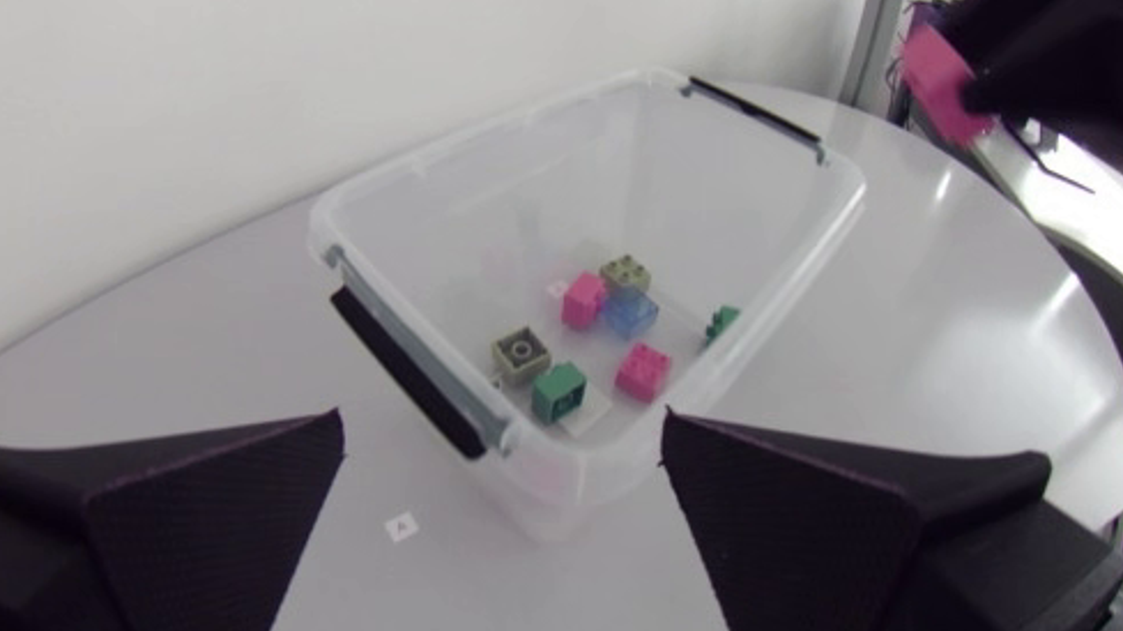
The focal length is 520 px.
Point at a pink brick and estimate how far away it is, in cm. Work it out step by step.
Location: (585, 291)
Endpoints: (572, 324), (594, 274)
Span in the image = sqrt((594 - 572)**2 + (324 - 274)**2) = 55 px
True span ~ 4.3 cm
Depth = focal length * true span / span in the image = 520 * 4.3 / 55 = 40.7 cm
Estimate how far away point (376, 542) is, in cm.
29.2
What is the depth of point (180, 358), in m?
0.391
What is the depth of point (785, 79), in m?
1.022
